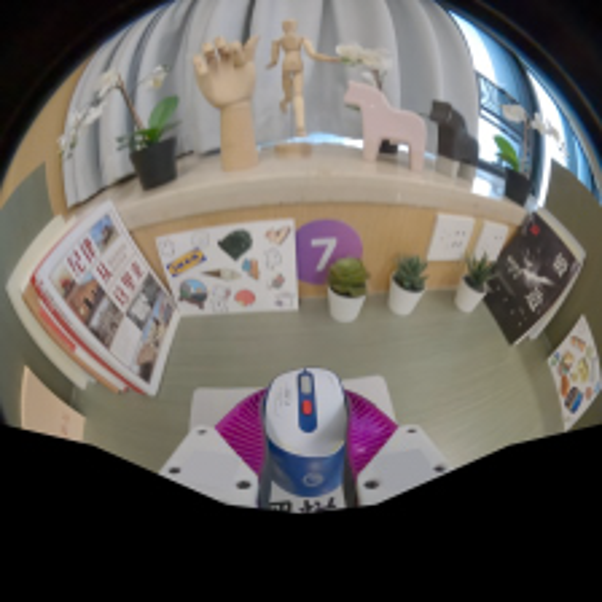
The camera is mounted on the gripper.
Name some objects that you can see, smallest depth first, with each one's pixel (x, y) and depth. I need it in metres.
pink horse figurine: [380, 119]; 0.271 m
black horse figurine: [455, 143]; 0.272 m
small potted succulent: [348, 278]; 0.316 m
white wall socket: [452, 232]; 0.318 m
white wall socket: [493, 237]; 0.326 m
purple round sign: [321, 243]; 0.330 m
small potted succulent: [407, 283]; 0.336 m
sticker sheet: [243, 267]; 0.338 m
small potted succulent: [471, 288]; 0.352 m

